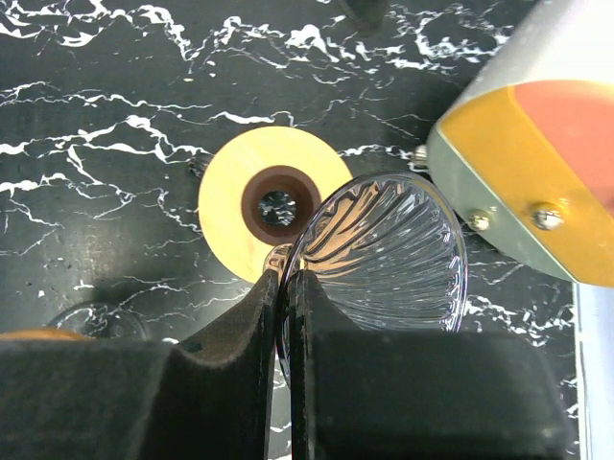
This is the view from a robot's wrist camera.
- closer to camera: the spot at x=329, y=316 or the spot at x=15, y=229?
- The spot at x=329, y=316.
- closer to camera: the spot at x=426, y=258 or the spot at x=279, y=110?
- The spot at x=426, y=258.
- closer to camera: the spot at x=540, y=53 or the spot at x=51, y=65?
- The spot at x=540, y=53.
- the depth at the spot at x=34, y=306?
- 33.2 cm.
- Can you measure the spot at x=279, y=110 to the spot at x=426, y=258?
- 27.5 cm.
